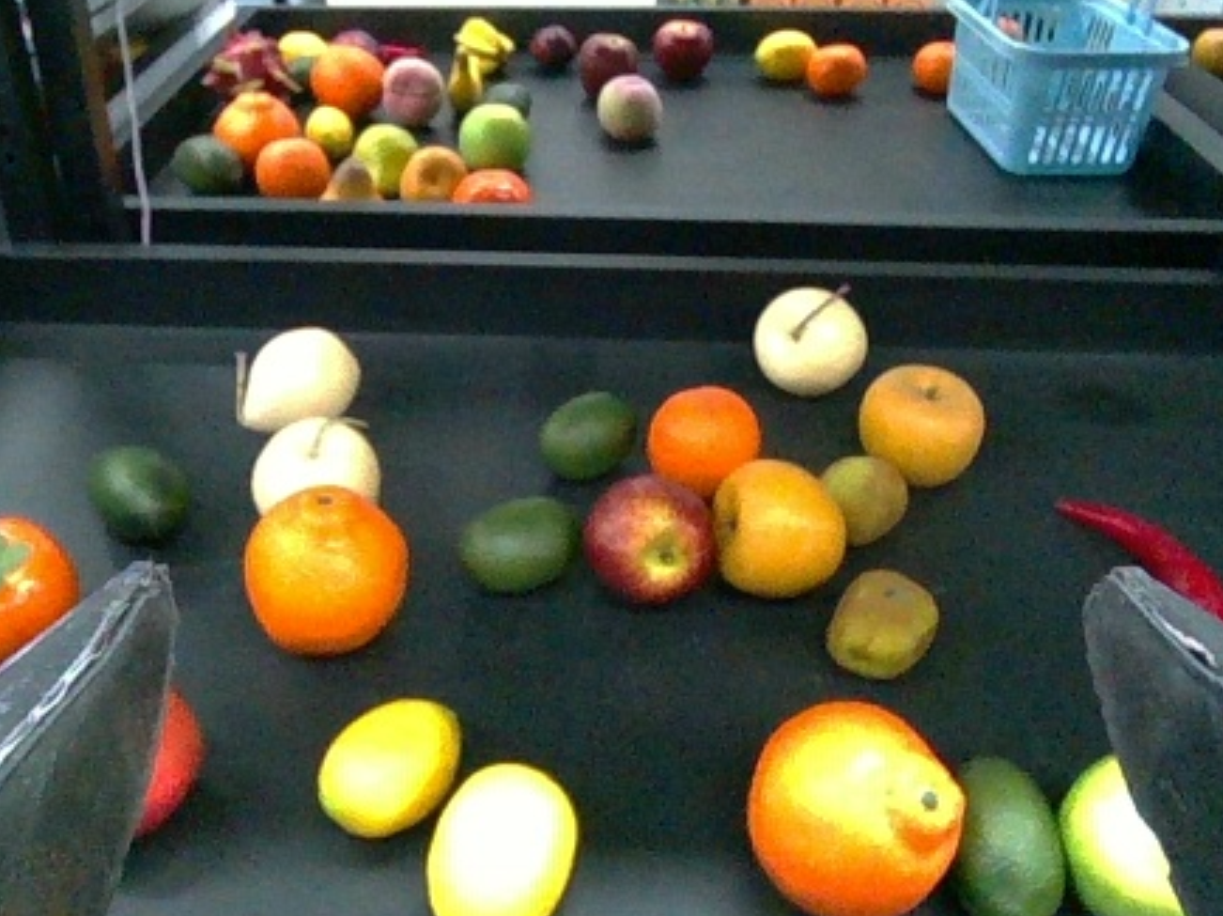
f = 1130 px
[request] Quick check: width of the lemon at pixel column 390, row 765 (centimetres)?
[reply] 7.8 cm
[request] Report the depth value at the dark shelf tray at pixel column 1, row 387. In centimetres, please.
[reply] 94.2 cm
[request] Camera distance of the lemon at pixel column 390, row 765 (centimetres)?
[reply] 56.1 cm
